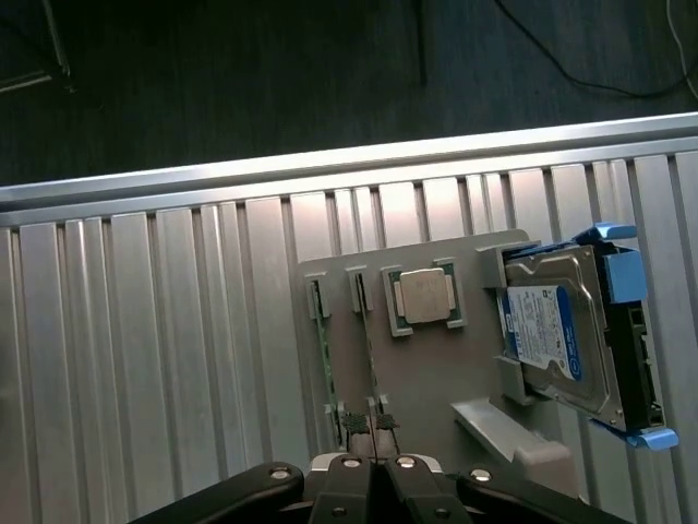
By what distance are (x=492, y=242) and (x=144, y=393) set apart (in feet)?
1.08

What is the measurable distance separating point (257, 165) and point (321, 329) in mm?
157

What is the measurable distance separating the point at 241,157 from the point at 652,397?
118.9 cm

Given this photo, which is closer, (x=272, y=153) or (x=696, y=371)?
(x=696, y=371)

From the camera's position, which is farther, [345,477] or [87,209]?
[87,209]

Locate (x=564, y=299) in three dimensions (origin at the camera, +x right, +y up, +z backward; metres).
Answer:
(0.132, -0.020, -0.261)

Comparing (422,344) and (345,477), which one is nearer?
(345,477)

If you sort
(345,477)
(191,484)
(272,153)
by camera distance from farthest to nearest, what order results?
1. (272,153)
2. (191,484)
3. (345,477)

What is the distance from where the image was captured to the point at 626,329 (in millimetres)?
227

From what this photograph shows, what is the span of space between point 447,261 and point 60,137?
1.31 meters

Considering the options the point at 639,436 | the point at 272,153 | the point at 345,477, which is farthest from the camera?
the point at 272,153

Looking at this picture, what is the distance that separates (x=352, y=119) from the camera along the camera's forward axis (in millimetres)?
1272

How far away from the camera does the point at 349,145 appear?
4.149ft

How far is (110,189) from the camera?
377 mm

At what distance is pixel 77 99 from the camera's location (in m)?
1.24

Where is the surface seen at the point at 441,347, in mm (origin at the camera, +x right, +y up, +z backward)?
(80, -69, -370)

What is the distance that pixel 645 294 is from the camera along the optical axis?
22.5cm

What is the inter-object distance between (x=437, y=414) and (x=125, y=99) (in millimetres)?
1297

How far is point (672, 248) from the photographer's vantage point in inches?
15.46

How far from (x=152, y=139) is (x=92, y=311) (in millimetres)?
1017

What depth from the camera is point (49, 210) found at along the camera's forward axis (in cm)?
37.5

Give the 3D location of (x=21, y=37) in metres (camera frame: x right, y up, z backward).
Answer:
(-0.768, 0.539, -1.000)

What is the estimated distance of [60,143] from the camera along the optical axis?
4.019 feet
